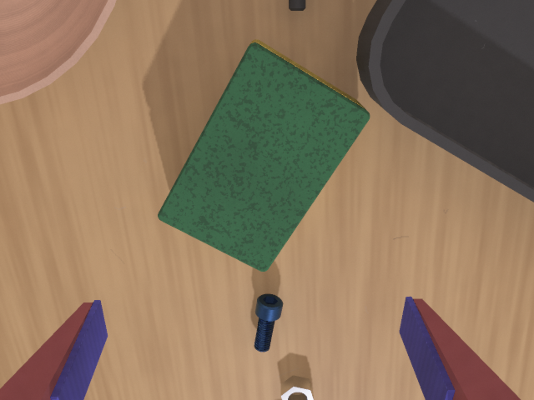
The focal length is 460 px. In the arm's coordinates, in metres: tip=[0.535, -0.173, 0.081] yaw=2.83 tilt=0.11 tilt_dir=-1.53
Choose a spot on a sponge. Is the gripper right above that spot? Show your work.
Sponge: pixel (263, 157)
Spot straight below the gripper: (262, 177)
Offset right in the picture ≈ 0.000 m
Offset up in the picture ≈ 0.009 m
Picture right, in the arm's axes = (cos(yaw), sin(yaw)) = (cos(2.83), sin(2.83)) = (-0.952, 0.307)
Picture up, in the arm's axes = (-sin(yaw), cos(yaw)) = (-0.307, -0.952)
Move = offset right × picture right + offset up × picture up = 0.000 × (-0.952, 0.307) + 0.009 × (-0.307, -0.952) = (-0.003, -0.009) m
Target = tip + move = (0.535, -0.173) + (-0.003, -0.009) = (0.532, -0.182) m
Length of the move = √((-0.003)² + (-0.009)²) = 0.009 m
Lined up (within 0.02 m)? 0.009 < 0.02, so yes
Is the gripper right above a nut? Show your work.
Nut: pixel (296, 387)
Spot straight below the gripper: (262, 177)
Offset right in the picture ≈ 0.021 m
Offset up in the picture ≈ -0.148 m
Picture right, in the arm's axes = (cos(yaw), sin(yaw)) = (cos(2.83), sin(2.83)) = (-0.952, 0.307)
Picture up, in the arm's axes = (-sin(yaw), cos(yaw)) = (-0.307, -0.952)
Move = offset right × picture right + offset up × picture up = 0.021 × (-0.952, 0.307) + (-0.148) × (-0.307, -0.952) = (0.025, 0.147) m
Target = tip + move = (0.535, -0.173) + (0.025, 0.147) = (0.560, -0.026) m
Length of the move = √(0.025² + 0.147²) = 0.149 m
Lined up (within 0.02 m)? 0.149 ≥ 0.02, so no
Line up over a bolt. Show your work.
Bolt: pixel (266, 319)
Spot straight below the gripper: (262, 177)
Offset right in the picture ≈ 0.003 m
Offset up in the picture ≈ -0.093 m
Picture right, in the arm's axes = (cos(yaw), sin(yaw)) = (cos(2.83), sin(2.83)) = (-0.952, 0.307)
Picture up, in the arm's axes = (-sin(yaw), cos(yaw)) = (-0.307, -0.952)
Move = offset right × picture right + offset up × picture up = 0.003 × (-0.952, 0.307) + (-0.093) × (-0.307, -0.952) = (0.026, 0.089) m
Target = tip + move = (0.535, -0.173) + (0.026, 0.089) = (0.561, -0.084) m
Length of the move = √(0.026² + 0.089²) = 0.093 m
Already lined up (within 0.02 m)? 0.093 ≥ 0.02, so no
